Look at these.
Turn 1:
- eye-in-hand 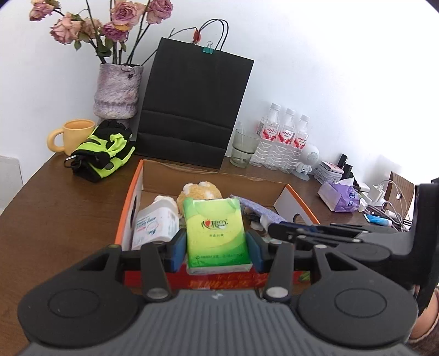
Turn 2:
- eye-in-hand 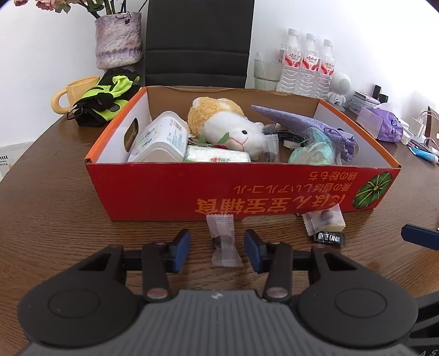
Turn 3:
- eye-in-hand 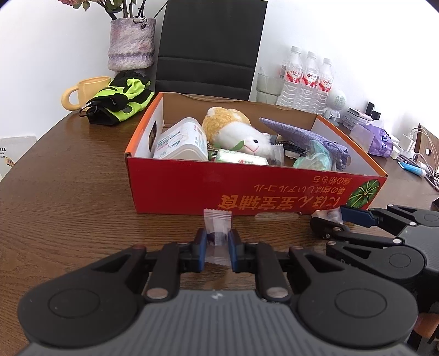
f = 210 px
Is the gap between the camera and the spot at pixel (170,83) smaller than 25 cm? no
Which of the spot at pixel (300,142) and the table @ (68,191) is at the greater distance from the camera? The spot at pixel (300,142), it's more distant.
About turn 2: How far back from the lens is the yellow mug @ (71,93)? Roughly 36.7 cm.
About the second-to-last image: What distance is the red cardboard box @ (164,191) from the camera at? Approximately 15.6 cm.
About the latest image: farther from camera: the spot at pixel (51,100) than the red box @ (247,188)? yes
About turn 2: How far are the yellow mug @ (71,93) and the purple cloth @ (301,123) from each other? Around 49.8 cm, point to point.
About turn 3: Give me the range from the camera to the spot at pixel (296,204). Close to 21.9 cm.
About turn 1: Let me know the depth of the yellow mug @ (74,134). Roughly 40.5 cm.
